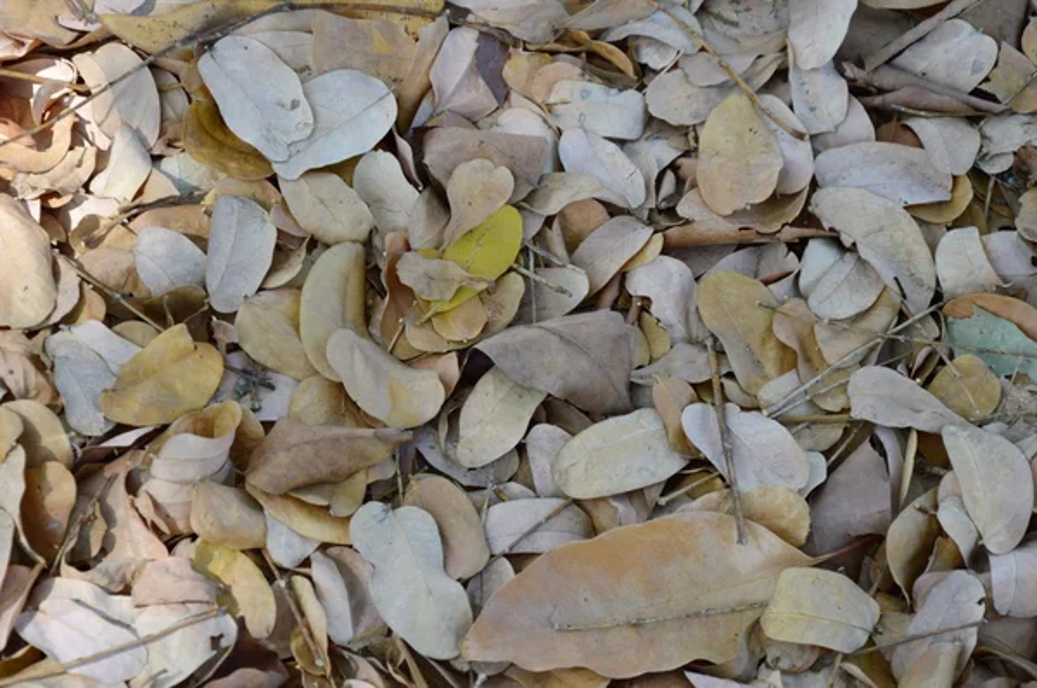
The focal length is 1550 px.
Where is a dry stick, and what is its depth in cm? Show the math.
Position in the image: (726, 438)
Endpoints: (709, 337), (744, 543)
Size in pixels = sqrt((744 - 709)^2 + (543 - 337)^2) = 209 px
Real size: about 6.7 cm
Depth = focal length * real size / size in pixels = 1550 * 6.7 / 209 = 49.7 cm
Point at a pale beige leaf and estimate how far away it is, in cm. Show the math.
Position in the image: (633, 605)
Endpoints: (467, 637), (806, 557)
Size in pixels = sqrt((806 - 467)^2 + (637 - 557)^2) = 348 px
Real size: about 10.3 cm
Depth = focal length * real size / size in pixels = 1550 * 10.3 / 348 = 45.9 cm
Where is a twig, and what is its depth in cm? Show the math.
Position in the image: (661, 619)
Endpoints: (555, 630), (766, 605)
Size in pixels = sqrt((766 - 555)^2 + (630 - 605)^2) = 212 px
Real size: about 6.3 cm
Depth = focal length * real size / size in pixels = 1550 * 6.3 / 212 = 46.1 cm
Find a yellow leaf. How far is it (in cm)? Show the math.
Position in the image: (165, 381)
Endpoints: (106, 415), (218, 351)
Size in pixels = sqrt((218 - 106)^2 + (415 - 351)^2) = 129 px
Real size: about 4.1 cm
Depth = focal length * real size / size in pixels = 1550 * 4.1 / 129 = 49.3 cm
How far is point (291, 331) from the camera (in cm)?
49.3
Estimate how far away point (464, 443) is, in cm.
48.5
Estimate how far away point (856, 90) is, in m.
0.53
